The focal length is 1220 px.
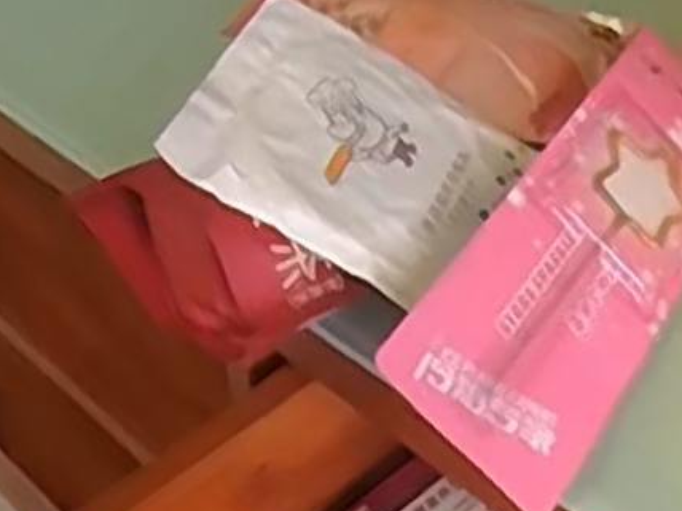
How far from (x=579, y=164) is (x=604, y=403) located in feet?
0.335

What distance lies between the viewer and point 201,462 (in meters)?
0.531

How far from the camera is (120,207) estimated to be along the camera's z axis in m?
0.495

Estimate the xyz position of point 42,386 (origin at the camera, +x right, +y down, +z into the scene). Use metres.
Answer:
(-0.307, 0.134, 1.255)

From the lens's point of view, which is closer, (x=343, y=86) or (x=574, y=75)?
(x=343, y=86)

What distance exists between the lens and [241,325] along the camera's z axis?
46.2cm

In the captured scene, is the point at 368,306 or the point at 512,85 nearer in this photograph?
the point at 368,306

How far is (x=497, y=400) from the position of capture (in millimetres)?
427

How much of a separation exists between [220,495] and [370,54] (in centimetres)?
20.6

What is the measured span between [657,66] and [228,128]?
0.680 feet

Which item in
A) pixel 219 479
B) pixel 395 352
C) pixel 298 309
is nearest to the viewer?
pixel 395 352

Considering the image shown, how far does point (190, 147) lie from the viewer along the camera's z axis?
45.9cm

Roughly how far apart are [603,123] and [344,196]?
0.122 m

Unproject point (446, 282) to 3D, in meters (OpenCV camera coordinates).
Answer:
(0.038, 0.010, 0.439)

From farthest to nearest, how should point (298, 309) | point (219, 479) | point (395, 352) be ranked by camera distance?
point (219, 479)
point (298, 309)
point (395, 352)

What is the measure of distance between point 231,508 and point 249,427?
4.4 cm

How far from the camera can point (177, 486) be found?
524mm

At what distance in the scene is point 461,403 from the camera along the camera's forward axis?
421mm

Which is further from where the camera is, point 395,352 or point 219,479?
point 219,479

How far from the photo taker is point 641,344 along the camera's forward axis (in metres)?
0.476

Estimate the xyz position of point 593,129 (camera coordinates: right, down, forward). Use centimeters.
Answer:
(10.5, -5.3, 51.2)

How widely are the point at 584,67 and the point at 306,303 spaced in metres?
0.201

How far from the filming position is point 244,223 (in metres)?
0.457
